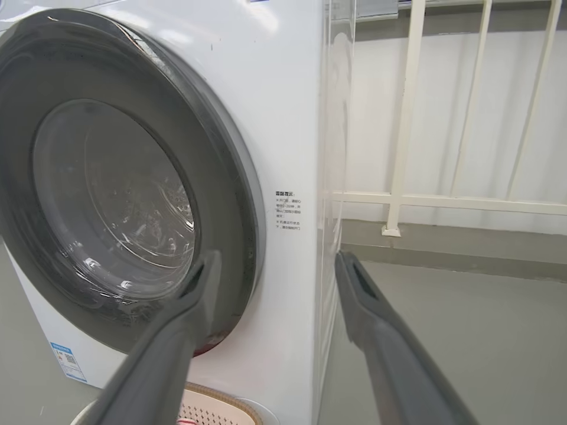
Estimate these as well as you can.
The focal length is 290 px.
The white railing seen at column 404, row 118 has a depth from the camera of 1.13 m.
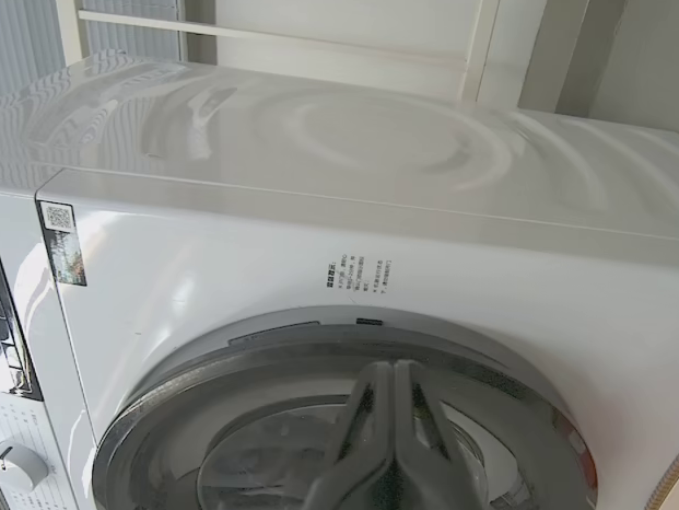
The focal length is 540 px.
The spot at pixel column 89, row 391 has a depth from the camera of 0.49 m.
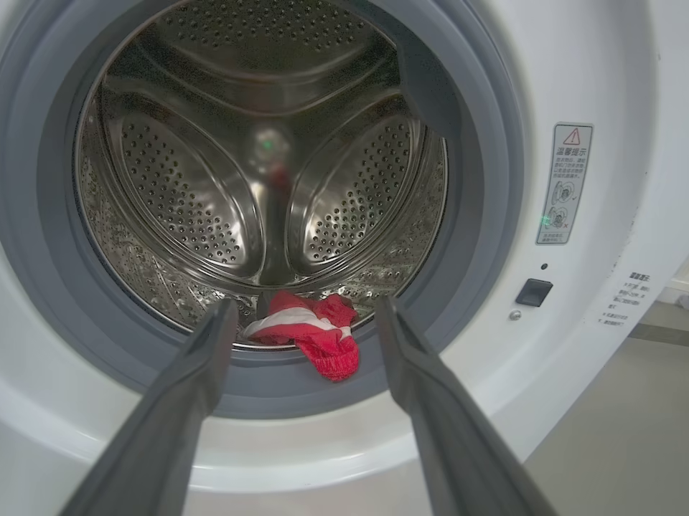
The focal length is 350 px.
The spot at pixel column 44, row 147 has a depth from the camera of 0.18 m.
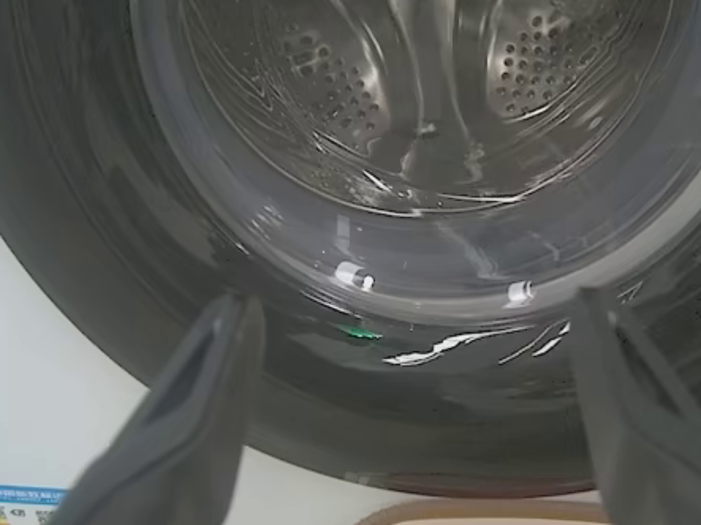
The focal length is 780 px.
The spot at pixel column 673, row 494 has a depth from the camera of 0.07 m.
